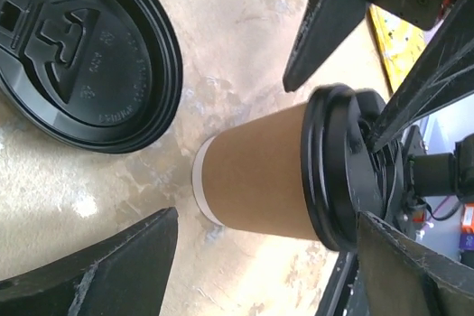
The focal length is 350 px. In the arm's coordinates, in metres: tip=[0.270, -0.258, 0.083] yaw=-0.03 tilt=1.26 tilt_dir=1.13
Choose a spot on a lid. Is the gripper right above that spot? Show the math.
Lid: pixel (85, 53)
Spot straight below the gripper: (265, 218)
Gap right in the image ≈ -0.055 m
Gap up in the image ≈ 0.074 m
Image right, in the arm's axes = (cos(yaw), sin(yaw)) = (cos(-0.03), sin(-0.03)) = (1.000, -0.030)
Image up, in the arm's axes = (-sin(yaw), cos(yaw)) = (0.030, 1.000)
Move = gap right · image right + gap up · image up = -0.055 · (1.000, -0.030) + 0.074 · (0.030, 1.000) = (-0.053, 0.076) m
Target = tip + move = (0.270, -0.258) + (-0.053, 0.076) = (0.217, -0.182) m
Length of the move = √((-0.053)² + 0.076²) = 0.093 m
Lined up (within 0.02 m)? 0.093 ≥ 0.02, so no
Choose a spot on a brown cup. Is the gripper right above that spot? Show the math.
Brown cup: pixel (247, 181)
Spot straight below the gripper: (265, 218)
Gap right in the image ≈ 0.003 m
Gap up in the image ≈ 0.017 m
Image right, in the arm's axes = (cos(yaw), sin(yaw)) = (cos(-0.03), sin(-0.03)) = (1.000, -0.030)
Image up, in the arm's axes = (-sin(yaw), cos(yaw)) = (0.030, 1.000)
Move = gap right · image right + gap up · image up = 0.003 · (1.000, -0.030) + 0.017 · (0.030, 1.000) = (0.004, 0.017) m
Target = tip + move = (0.270, -0.258) + (0.004, 0.017) = (0.274, -0.241) m
Length of the move = √(0.004² + 0.017²) = 0.017 m
Lined up (within 0.02 m)? 0.017 < 0.02, so yes
